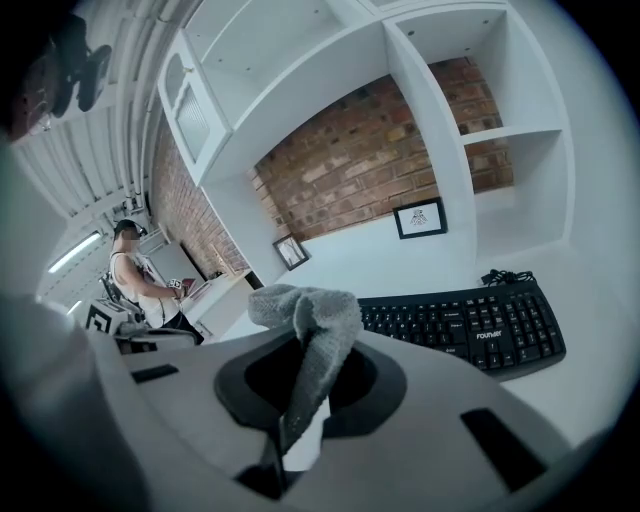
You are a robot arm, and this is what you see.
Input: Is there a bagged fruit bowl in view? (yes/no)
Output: No
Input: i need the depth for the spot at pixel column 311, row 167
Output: About 0.595 m
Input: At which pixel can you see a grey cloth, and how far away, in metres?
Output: column 314, row 314, 0.078 m
